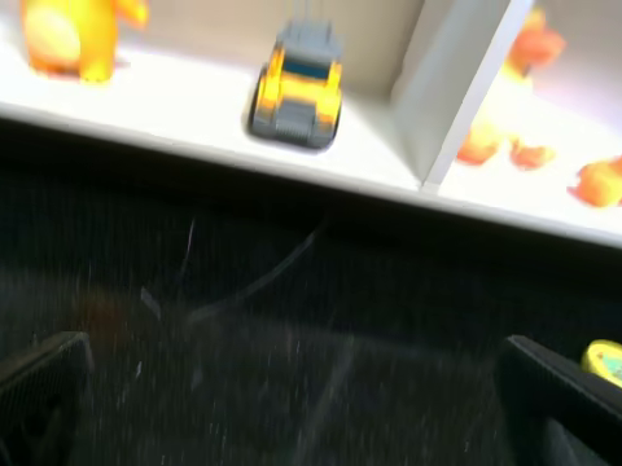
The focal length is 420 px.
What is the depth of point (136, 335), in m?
0.269
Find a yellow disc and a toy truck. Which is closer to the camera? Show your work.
Yellow disc: pixel (610, 360), depth ≈ 31.8 cm
Toy truck: pixel (297, 97), depth ≈ 27.2 cm
Depths: 27.2 < 31.8
Closer to the camera: toy truck
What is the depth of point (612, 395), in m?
0.066
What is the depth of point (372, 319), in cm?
32.2
